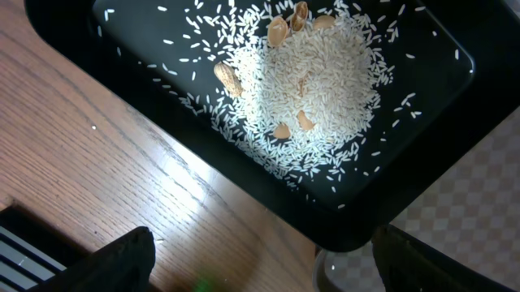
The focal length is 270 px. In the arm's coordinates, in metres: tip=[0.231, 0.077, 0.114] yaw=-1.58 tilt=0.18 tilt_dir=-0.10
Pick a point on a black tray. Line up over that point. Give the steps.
Black tray: at (472, 100)
Where the gripper would land: (258, 146)
Offset right in the image ≈ 0.158 m
Offset up in the image ≈ 0.041 m
Image right, in the arm's axes = (cos(yaw), sin(yaw)) = (cos(-1.58), sin(-1.58)) = (-0.009, -1.000)
Image up, in the arm's axes = (-sin(yaw), cos(yaw)) = (1.000, -0.009)
Move = offset right × image right + offset up × image up = 0.158 × (-0.009, -1.000) + 0.041 × (1.000, -0.009) = (0.040, -0.158) m
Target = tip + move = (0.231, 0.077) + (0.040, -0.158) = (0.271, -0.081) m
Length of the move = √(0.040² + (-0.158)²) = 0.163 m
Lined up to begin with (within 0.02 m)? 0.163 ≥ 0.02, so no
